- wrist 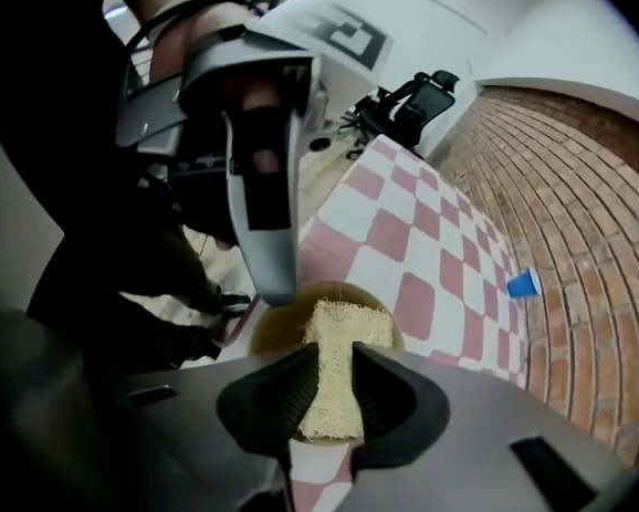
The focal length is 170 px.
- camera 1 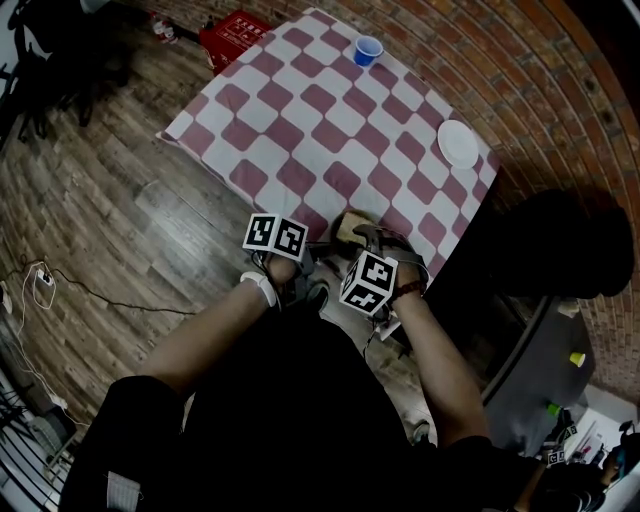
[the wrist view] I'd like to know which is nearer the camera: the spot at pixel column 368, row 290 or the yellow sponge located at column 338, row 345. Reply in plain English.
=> The yellow sponge located at column 338, row 345 is nearer the lens.
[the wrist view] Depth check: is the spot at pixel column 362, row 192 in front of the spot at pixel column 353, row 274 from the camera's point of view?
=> No.
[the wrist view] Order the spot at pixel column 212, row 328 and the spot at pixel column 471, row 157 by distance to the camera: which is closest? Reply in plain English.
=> The spot at pixel column 212, row 328 is closer.
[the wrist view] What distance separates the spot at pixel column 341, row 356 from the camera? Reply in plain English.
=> Roughly 112 mm from the viewpoint.
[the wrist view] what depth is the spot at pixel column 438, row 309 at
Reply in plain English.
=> The spot at pixel column 438, row 309 sits about 203 mm away.
